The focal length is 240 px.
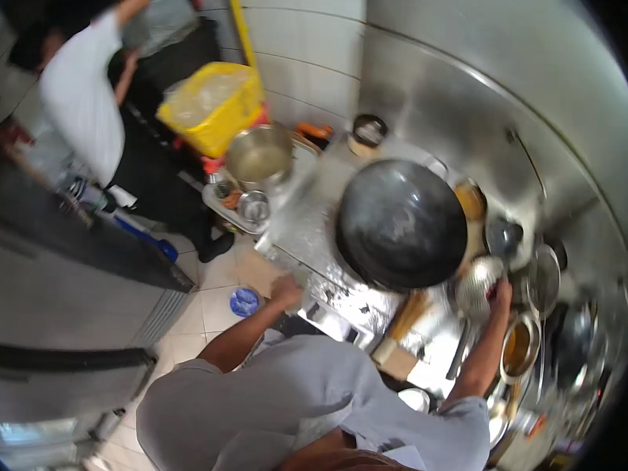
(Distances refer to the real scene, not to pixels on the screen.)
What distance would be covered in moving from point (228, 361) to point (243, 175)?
30.33 inches

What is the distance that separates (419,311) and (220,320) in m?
1.219

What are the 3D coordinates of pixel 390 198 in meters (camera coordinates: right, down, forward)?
(0.247, -0.116, 0.739)

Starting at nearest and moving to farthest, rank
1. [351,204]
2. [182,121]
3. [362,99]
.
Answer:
[351,204], [182,121], [362,99]

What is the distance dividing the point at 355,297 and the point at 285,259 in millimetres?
281

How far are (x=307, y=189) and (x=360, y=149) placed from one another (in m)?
0.270

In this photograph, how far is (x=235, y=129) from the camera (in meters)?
0.928

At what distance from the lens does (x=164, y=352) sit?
124.0 centimetres

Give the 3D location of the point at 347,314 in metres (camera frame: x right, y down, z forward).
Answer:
(0.117, 0.267, 0.783)

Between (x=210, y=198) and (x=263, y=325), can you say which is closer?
(x=263, y=325)

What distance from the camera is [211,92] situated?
0.777 metres

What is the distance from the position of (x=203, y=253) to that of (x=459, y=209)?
150.3cm

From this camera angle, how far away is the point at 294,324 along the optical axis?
55.66 inches

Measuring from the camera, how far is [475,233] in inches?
32.04

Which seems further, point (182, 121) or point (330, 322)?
point (182, 121)

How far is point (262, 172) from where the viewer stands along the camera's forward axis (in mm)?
974

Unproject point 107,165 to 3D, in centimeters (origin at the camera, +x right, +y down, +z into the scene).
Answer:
(-65.4, -22.1, 53.7)

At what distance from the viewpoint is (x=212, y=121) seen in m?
0.803

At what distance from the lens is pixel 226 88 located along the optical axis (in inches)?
30.59

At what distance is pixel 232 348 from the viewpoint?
1.452 ft

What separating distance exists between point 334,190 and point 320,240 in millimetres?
219

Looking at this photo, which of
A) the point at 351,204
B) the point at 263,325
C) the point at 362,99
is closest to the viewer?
the point at 263,325
